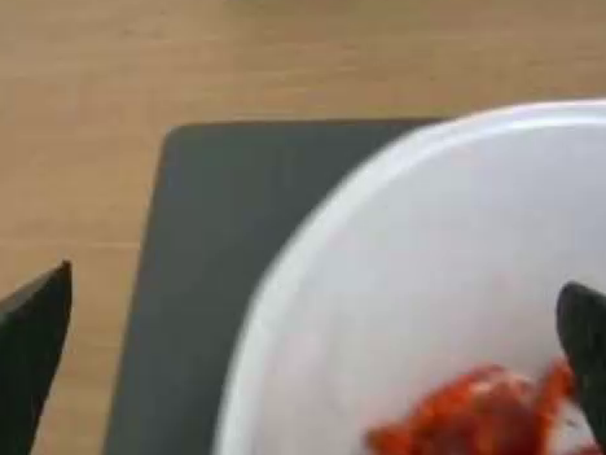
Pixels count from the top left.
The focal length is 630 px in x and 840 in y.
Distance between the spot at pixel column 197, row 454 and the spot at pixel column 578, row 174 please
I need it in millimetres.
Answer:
~172 millimetres
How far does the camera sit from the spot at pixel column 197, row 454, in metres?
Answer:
~0.266 metres
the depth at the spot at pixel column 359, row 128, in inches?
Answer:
~16.3 inches
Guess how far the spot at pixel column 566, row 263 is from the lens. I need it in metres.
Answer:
~0.244 metres
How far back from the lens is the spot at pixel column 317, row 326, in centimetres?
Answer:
~20.3 centimetres
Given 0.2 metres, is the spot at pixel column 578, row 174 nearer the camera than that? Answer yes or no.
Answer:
no
